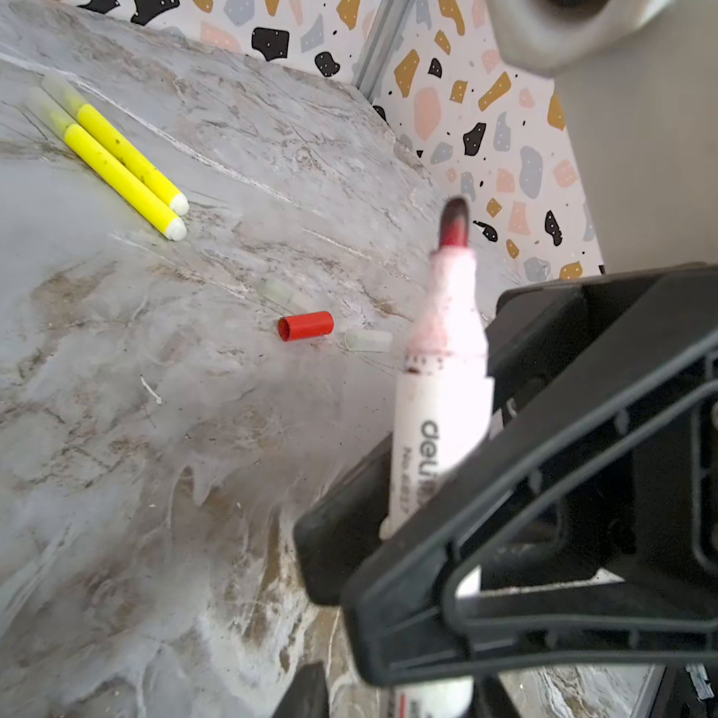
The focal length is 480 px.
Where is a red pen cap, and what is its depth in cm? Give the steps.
Position in the image: (305, 325)
Edge pixels: (278, 330), (334, 322)
Apparent span = √((334 - 278)² + (330 - 322)²) = 57 px
Actual span ≈ 4.0 cm
Distance from the camera = focal length × actual span / apparent span = 480 × 4.0 / 57 = 33.7 cm
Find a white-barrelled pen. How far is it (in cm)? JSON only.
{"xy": [439, 390], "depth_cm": 7.0}
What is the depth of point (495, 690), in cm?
8.3
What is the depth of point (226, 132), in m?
0.444
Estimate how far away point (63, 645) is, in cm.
18.1
